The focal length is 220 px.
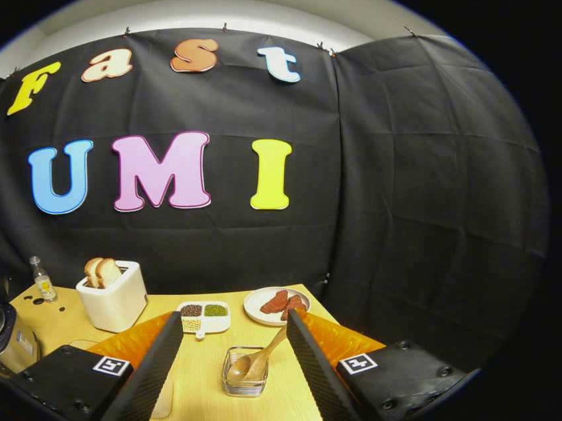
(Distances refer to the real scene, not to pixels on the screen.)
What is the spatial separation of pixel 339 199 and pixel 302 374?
882 mm

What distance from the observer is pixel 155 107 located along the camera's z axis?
1.964ft

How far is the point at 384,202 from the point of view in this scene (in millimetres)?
869

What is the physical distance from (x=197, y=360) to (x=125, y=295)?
0.850 ft

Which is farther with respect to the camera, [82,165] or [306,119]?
[306,119]

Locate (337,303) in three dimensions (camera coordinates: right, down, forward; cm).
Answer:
(31.6, 53.0, 98.3)

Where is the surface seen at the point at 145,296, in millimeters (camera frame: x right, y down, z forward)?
(-404, 306, 514)

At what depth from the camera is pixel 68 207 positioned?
1.543ft

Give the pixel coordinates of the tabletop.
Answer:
(219, 413)

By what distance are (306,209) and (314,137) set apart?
0.389m

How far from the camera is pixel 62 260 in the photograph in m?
0.460

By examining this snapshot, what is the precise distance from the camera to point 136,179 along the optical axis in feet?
1.980

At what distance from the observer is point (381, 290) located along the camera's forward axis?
823 millimetres

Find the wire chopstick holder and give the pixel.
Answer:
(244, 380)

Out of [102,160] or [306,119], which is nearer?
[102,160]

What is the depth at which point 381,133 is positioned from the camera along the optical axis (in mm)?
874

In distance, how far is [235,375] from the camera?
262 mm

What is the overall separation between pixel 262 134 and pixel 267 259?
59.5 centimetres

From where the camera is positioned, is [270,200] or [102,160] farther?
[270,200]
